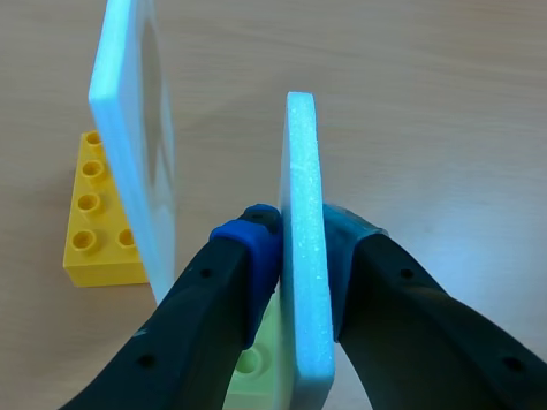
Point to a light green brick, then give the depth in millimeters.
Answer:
[256,362], 147 millimeters

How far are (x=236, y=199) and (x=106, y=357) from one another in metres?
0.083

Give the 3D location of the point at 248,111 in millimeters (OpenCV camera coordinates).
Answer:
(-13, -48, 233)

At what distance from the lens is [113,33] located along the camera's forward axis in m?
0.111

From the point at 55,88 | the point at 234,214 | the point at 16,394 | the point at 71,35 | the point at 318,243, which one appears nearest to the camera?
the point at 318,243

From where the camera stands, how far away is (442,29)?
28.9cm

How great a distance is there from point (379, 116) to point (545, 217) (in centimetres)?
9.2

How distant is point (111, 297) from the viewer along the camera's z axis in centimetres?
17.2

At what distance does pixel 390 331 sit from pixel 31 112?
8.01 inches

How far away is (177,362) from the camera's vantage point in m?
0.072

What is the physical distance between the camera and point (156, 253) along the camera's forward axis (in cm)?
14.2

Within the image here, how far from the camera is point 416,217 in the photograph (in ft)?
0.679

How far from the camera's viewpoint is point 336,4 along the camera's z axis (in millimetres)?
292

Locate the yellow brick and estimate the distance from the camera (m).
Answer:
[101, 224], 0.167 m

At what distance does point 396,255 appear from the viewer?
10.2 centimetres

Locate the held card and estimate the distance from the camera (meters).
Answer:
(299, 184), 0.108 meters

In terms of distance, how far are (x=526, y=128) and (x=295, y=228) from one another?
201 millimetres

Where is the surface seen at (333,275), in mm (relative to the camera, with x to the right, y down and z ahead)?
(15, 18, 114)

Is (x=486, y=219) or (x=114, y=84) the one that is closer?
(x=114, y=84)

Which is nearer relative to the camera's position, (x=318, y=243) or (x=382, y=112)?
(x=318, y=243)
